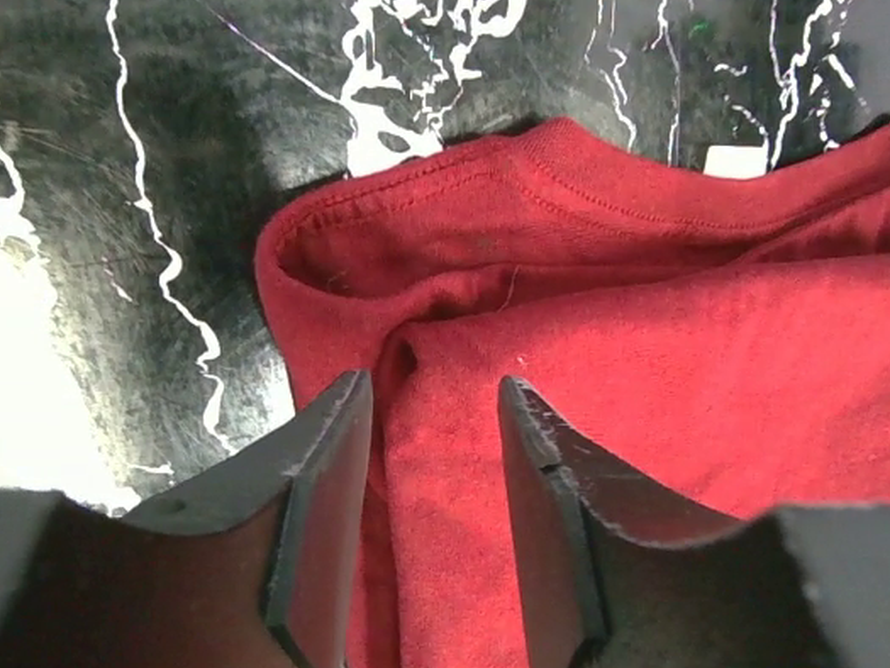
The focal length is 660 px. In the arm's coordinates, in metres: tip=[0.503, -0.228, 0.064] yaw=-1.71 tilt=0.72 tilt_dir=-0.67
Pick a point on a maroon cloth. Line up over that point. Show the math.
Maroon cloth: at (748, 336)
Spot straight below the gripper: (406, 370)
Gap right in the picture ≈ 0.115 m
Gap up in the picture ≈ -0.003 m
Picture right, in the arm's axes = (cos(yaw), sin(yaw)) = (cos(-1.71), sin(-1.71)) = (-0.139, -0.990)
Picture up, in the arm's axes = (-sin(yaw), cos(yaw)) = (0.990, -0.139)
Move = gap right × picture right + gap up × picture up = 0.115 × (-0.139, -0.990) + (-0.003) × (0.990, -0.139) = (-0.019, -0.113) m
Target = tip + move = (0.503, -0.228) + (-0.019, -0.113) = (0.484, -0.341) m
Length of the move = √((-0.019)² + (-0.113)²) = 0.115 m
Lined up already (within 0.02 m)? 0.115 ≥ 0.02, so no
